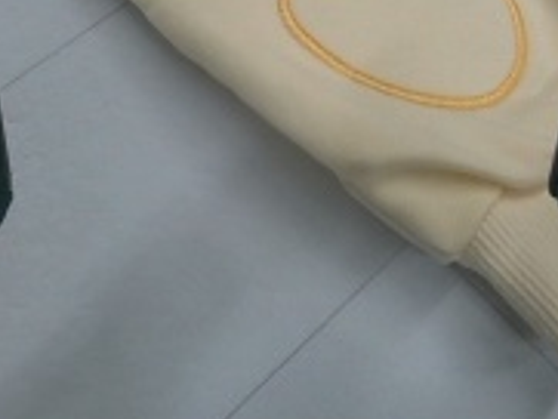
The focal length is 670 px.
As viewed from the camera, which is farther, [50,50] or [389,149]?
[50,50]

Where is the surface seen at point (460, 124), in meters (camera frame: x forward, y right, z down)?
(0.146, 0.039, -0.019)

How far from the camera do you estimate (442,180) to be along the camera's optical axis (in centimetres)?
14.0

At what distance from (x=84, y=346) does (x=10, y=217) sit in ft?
0.113

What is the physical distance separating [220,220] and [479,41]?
2.93 inches

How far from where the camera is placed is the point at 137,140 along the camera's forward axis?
159 millimetres

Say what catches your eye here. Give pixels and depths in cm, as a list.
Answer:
- ribbed cuff (544, 275): 13.9 cm
- orange-stitched heart (405, 7): 15.9 cm

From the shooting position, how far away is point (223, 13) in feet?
0.501

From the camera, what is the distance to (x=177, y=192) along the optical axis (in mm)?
156

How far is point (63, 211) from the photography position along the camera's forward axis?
0.152 meters

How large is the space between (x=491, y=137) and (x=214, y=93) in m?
0.066

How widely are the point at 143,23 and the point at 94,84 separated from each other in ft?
0.071

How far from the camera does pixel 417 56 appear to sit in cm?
15.4

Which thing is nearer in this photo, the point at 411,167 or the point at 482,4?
the point at 411,167

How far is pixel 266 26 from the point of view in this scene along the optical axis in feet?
0.496

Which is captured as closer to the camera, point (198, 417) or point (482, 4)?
point (198, 417)

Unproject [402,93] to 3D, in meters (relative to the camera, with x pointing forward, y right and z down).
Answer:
(0.148, 0.027, -0.026)

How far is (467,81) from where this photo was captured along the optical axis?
0.153 m
